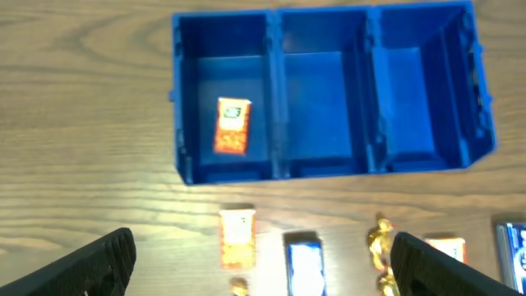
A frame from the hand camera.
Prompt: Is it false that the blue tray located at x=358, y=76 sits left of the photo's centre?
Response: Yes

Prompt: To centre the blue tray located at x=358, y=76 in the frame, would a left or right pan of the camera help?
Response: Right

